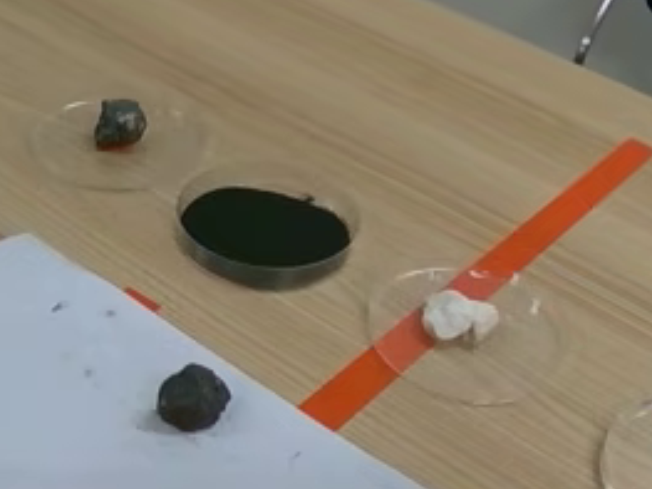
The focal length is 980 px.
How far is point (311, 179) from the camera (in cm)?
52.0
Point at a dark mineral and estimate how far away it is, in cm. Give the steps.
Position in the image: (192, 400)
Endpoints: (167, 423), (215, 376)
Apparent size = √((215 − 167)² + (423 − 376)²) = 67 px
True size ≈ 2.6 cm
Depth = focal length × true size ÷ apparent size = 980 × 2.6 ÷ 67 = 38.0 cm
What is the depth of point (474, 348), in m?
0.44
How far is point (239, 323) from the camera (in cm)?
43.2
